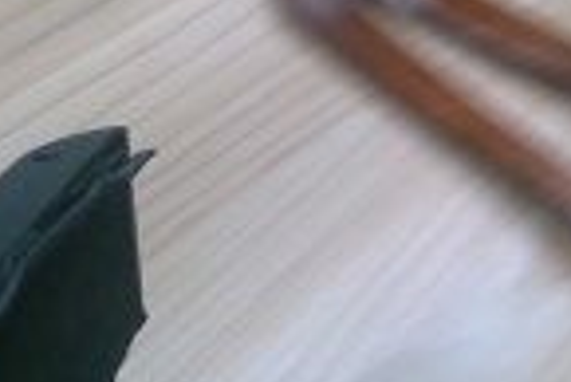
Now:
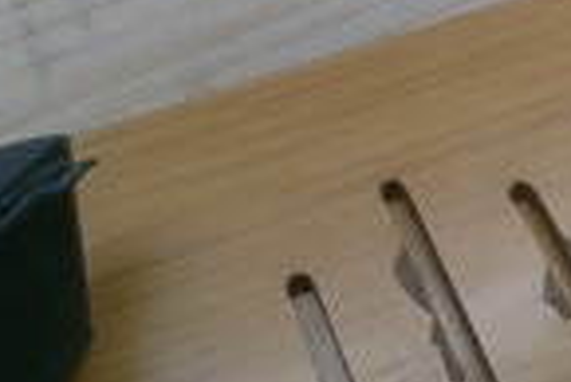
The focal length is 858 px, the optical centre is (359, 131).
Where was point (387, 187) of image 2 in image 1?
out of view
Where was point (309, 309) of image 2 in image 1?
out of view
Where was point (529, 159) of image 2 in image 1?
out of view
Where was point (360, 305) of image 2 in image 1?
out of view
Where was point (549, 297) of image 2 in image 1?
out of view
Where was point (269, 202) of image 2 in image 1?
out of view
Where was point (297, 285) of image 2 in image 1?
out of view
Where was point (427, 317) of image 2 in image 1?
out of view
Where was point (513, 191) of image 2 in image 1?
out of view
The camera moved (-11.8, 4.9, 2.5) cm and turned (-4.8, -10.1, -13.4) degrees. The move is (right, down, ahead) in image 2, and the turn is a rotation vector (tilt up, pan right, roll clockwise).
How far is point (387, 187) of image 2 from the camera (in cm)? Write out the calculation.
In image 1: out of view, so can't triangulate
Depth by eye: about 11.1 cm
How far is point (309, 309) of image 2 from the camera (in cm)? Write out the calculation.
In image 1: out of view, so can't triangulate
Depth by eye: about 10.2 cm
